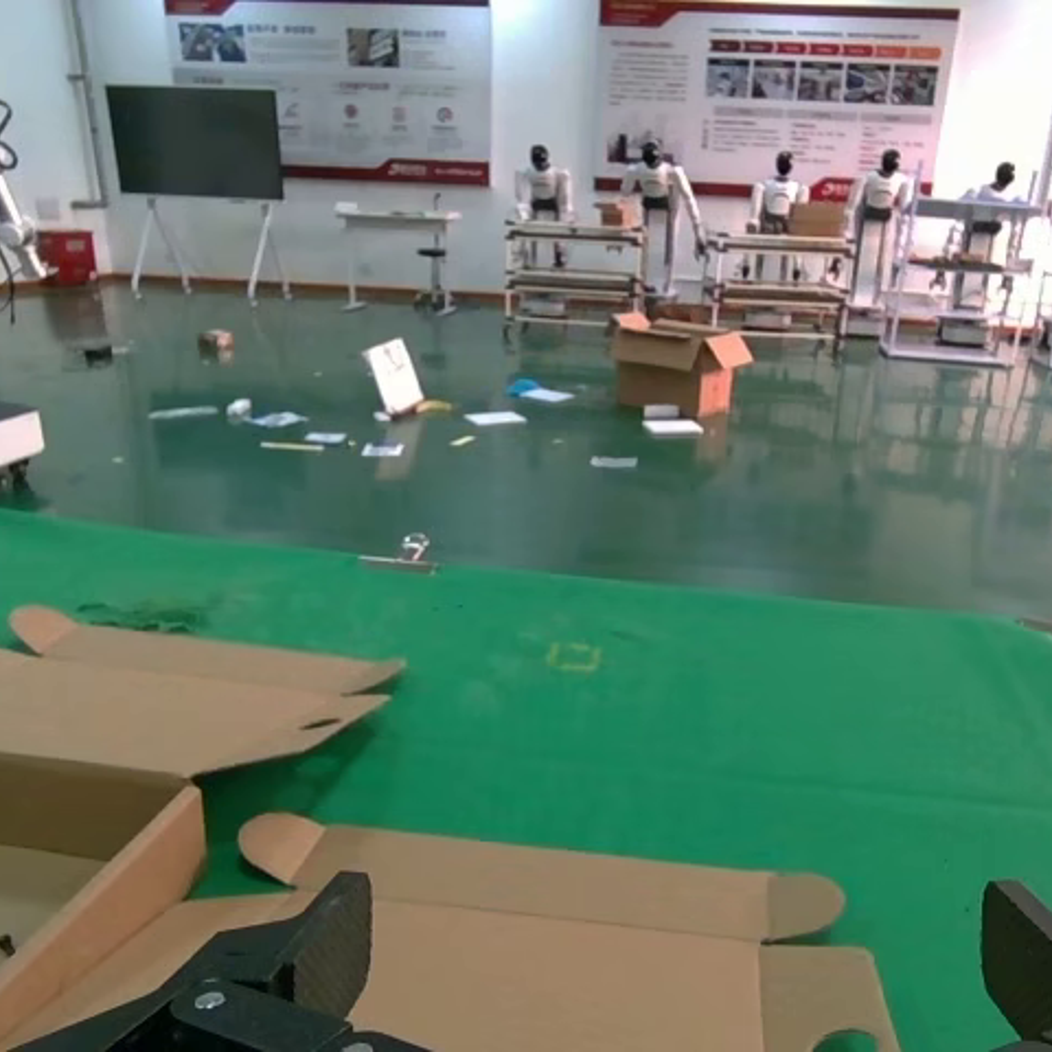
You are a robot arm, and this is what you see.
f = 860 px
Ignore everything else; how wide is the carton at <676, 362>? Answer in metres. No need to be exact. about 0.4 meters
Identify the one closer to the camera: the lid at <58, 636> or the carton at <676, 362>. the lid
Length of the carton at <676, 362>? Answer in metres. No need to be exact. about 0.6 meters
